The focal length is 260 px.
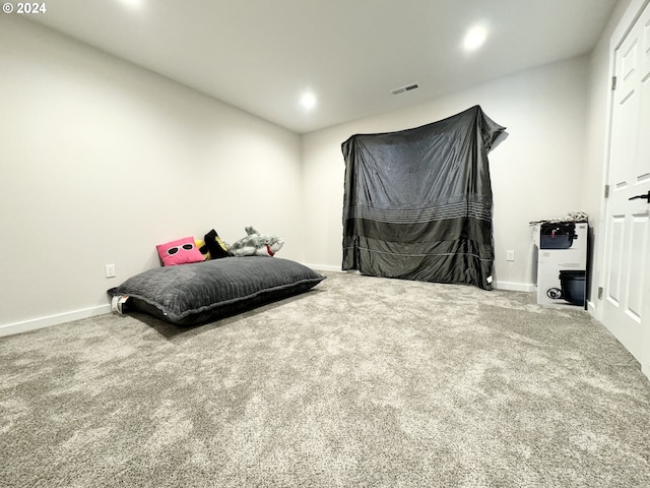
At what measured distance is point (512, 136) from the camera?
287 centimetres

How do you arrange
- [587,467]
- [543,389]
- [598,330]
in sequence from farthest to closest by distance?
[598,330] → [543,389] → [587,467]

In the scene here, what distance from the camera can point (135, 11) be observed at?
191 cm

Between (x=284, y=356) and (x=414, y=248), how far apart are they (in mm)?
2522

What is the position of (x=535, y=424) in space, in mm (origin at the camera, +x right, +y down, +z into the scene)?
(767, 656, 938)

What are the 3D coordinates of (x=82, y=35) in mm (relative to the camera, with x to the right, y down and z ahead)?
(-2008, -1730, 2135)

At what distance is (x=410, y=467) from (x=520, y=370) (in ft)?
2.91

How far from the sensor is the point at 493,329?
179cm

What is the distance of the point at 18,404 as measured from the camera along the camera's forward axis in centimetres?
110

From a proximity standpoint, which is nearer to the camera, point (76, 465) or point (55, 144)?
point (76, 465)

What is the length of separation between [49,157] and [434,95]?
3.93 m

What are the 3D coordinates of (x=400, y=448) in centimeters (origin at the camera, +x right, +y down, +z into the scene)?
(25, 67, 84)

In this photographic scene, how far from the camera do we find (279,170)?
415cm

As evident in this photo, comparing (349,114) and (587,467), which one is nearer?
(587,467)

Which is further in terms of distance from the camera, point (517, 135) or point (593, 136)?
point (517, 135)

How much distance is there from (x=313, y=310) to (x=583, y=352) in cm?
177

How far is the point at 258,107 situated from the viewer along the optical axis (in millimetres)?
3471

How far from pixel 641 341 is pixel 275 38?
320 centimetres

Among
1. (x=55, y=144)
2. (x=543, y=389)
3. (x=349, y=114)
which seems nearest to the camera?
(x=543, y=389)

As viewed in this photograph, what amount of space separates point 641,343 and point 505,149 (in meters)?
2.26

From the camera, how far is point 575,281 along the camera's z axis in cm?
220

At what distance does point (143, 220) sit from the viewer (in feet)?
8.51

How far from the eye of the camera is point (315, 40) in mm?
2244
